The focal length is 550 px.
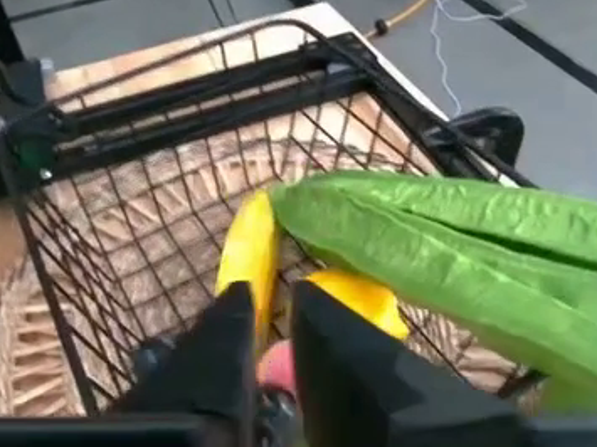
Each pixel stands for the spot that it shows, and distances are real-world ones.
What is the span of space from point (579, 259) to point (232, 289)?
16.3 cm

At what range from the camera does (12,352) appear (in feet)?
1.12

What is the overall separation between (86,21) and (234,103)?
208.6 cm

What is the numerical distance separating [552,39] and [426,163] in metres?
1.97

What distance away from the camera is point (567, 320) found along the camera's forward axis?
0.624ft

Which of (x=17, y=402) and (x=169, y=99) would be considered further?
(x=169, y=99)

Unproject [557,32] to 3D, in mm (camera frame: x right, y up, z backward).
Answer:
(956, 718, -2157)

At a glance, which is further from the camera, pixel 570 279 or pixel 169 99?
pixel 169 99

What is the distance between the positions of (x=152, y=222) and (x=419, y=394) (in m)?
0.38

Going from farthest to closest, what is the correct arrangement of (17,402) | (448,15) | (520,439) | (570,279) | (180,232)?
(448,15) > (180,232) > (17,402) > (570,279) > (520,439)

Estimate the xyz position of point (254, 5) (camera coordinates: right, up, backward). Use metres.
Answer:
(-0.192, 0.929, -2.292)

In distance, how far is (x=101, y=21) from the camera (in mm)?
2241

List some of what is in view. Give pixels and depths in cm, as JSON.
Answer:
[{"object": "basket", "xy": [184, 158], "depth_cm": 46.7}]

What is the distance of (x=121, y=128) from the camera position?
1.593 ft

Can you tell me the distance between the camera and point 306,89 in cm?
51.8

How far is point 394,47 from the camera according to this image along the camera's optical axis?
6.933ft

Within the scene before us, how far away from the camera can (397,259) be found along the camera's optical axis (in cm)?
25.8

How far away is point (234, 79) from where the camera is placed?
0.53m
